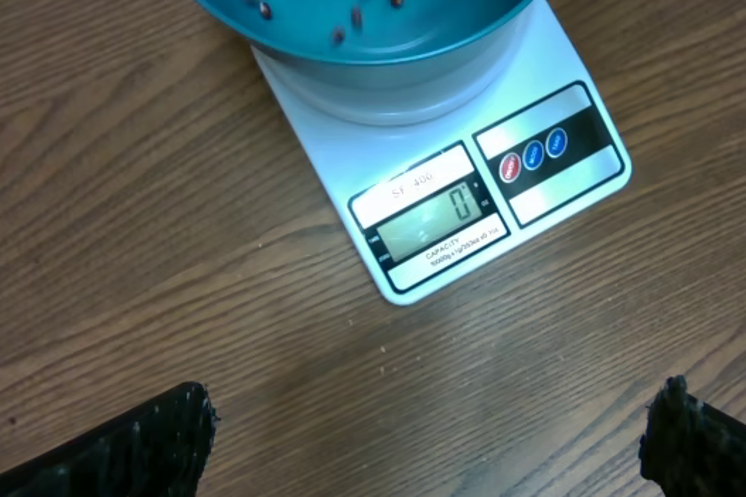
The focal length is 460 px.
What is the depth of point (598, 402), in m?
0.25
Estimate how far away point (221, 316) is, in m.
0.24
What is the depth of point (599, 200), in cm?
26.1
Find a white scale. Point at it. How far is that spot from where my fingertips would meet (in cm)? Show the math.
Where the fingertips would meet: pixel (432, 410), depth: about 9.5 cm
White scale: pixel (450, 184), depth: about 23.6 cm
Ahead = object depth - fingertip depth = 23.6 - 9.5 = 14.1 cm
Right of the fingertips: about 0.8 cm
Down from the fingertips: about -6.6 cm
Total distance = sqrt(ahead^2 + right^2 + down^2) = sqrt(14.1^2 + 0.8^2 + (-6.6)^2) = 15.6 cm
